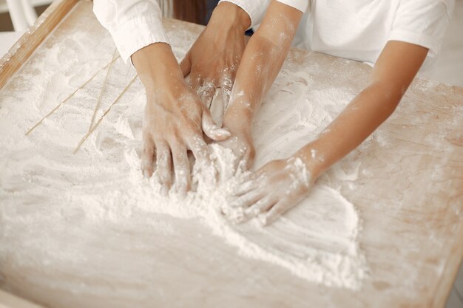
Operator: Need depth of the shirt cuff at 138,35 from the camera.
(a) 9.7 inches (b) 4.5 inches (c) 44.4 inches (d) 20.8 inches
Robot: (c)
